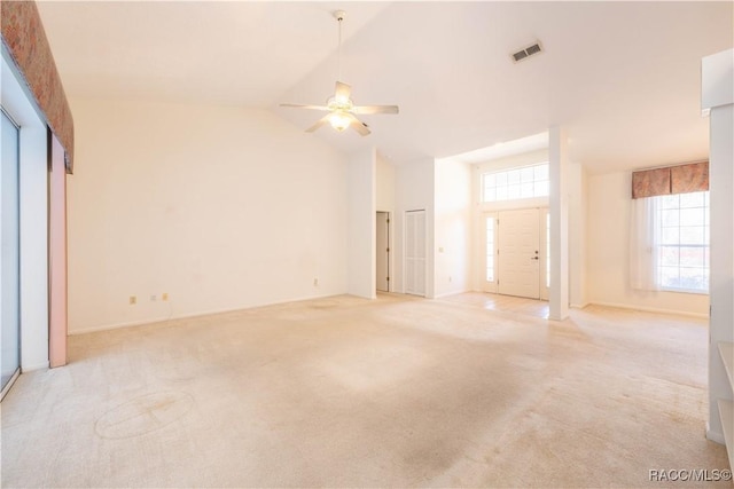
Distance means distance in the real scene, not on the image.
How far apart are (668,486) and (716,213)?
63.3 inches

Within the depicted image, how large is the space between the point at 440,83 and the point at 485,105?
78 centimetres

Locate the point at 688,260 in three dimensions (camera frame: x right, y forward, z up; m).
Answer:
(5.50, 5.50, -0.27)

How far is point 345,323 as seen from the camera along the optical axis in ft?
15.9

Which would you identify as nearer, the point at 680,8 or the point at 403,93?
the point at 680,8

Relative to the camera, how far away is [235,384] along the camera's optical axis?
2.81 metres

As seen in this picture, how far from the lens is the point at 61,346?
3.25m

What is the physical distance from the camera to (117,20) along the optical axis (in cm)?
313

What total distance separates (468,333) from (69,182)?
5829mm

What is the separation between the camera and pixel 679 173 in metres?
5.46

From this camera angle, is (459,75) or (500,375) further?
(459,75)

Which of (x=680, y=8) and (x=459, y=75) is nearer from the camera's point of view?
(x=680, y=8)

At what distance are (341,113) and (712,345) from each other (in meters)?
3.50

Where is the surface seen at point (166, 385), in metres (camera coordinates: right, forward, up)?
(-1.75, 2.81, -1.23)

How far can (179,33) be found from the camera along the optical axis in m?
3.48

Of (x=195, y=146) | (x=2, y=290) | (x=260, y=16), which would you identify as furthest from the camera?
(x=195, y=146)

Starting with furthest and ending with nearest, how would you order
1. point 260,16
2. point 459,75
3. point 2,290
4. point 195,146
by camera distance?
point 195,146 → point 459,75 → point 260,16 → point 2,290

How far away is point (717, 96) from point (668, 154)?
4365mm

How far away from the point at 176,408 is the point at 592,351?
4163mm

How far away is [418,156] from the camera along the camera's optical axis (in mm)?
7012

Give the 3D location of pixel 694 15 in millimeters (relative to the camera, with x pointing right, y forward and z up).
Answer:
(2855, 2805, 2000)

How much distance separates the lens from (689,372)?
10.0 ft

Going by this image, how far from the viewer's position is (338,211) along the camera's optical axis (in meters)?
7.32
